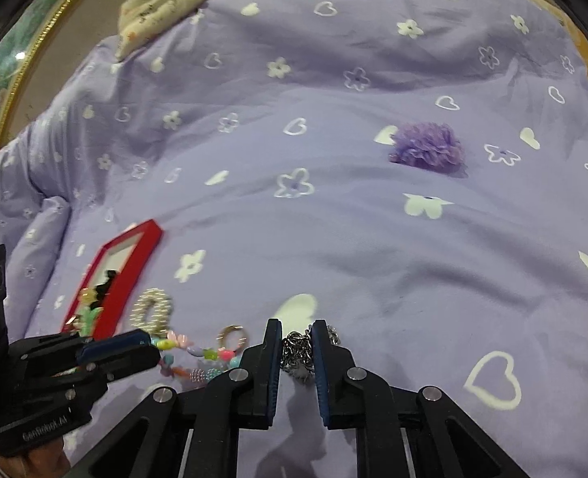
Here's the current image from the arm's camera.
Q: Estimate the distance that separates the spot at pixel (x=333, y=104) and the spot at pixel (x=485, y=266). Answer in mm.
A: 325 mm
Q: Range to the spot at pixel (x=315, y=338)? Answer in mm.
A: 105 mm
Q: how far away is the spot at pixel (x=97, y=209) from the camera in this shot
Answer in mm.
A: 533 mm
Q: Give the depth of the spot at pixel (x=248, y=74) relative to the camera. Answer in mm.
A: 396 mm
Q: Estimate the camera's range to the spot at pixel (x=485, y=266). Answer in mm.
A: 127 mm
Q: So which is further, the spot at pixel (x=333, y=104) or the spot at pixel (x=332, y=463)?
A: The spot at pixel (x=333, y=104)
